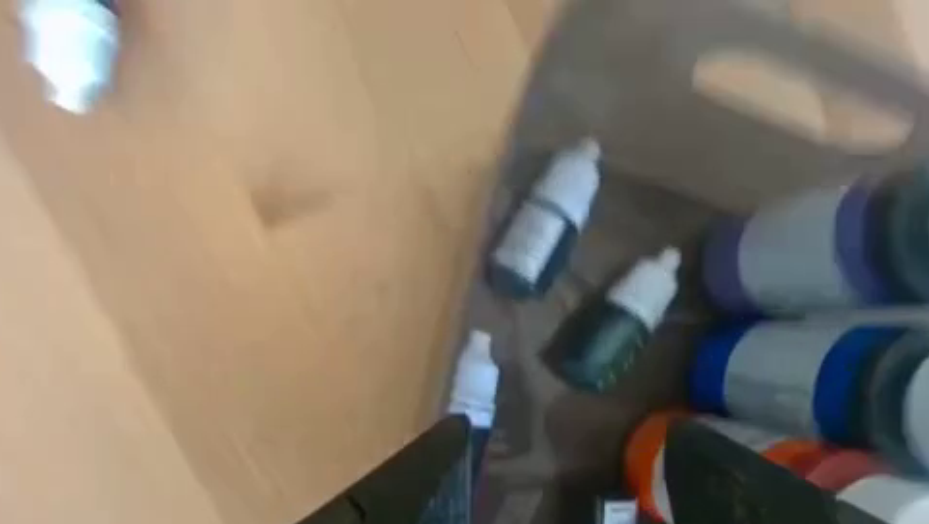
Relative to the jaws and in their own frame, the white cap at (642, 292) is 2.8 centimeters right, 0.5 centimeters up and 8.4 centimeters forward.
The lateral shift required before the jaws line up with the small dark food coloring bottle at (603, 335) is 1.6 centimeters right.
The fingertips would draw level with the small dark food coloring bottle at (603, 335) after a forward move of 7.7 centimeters.
